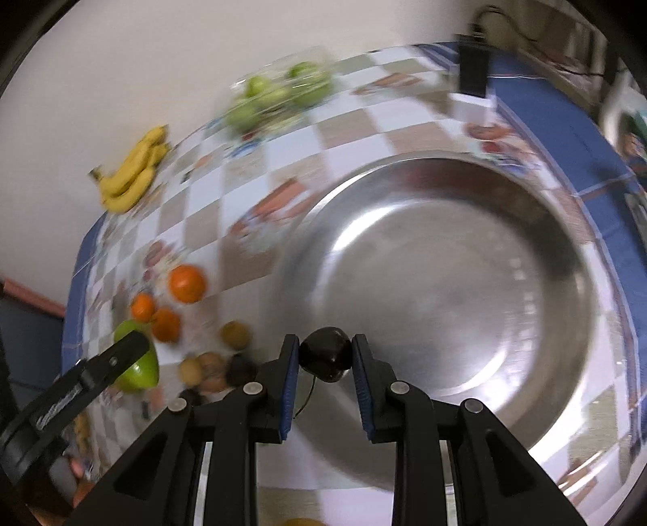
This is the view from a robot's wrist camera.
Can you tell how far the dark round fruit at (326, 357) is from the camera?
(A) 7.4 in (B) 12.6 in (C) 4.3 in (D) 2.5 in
(C) 4.3 in
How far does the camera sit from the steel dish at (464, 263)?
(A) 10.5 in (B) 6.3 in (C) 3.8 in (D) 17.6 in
(B) 6.3 in
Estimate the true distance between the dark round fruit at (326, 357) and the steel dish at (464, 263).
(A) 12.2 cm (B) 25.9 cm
(A) 12.2 cm
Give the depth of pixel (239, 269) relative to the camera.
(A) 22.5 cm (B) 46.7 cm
(A) 22.5 cm
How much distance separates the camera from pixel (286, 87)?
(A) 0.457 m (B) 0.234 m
(B) 0.234 m
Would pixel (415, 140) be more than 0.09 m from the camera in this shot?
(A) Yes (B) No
(A) Yes
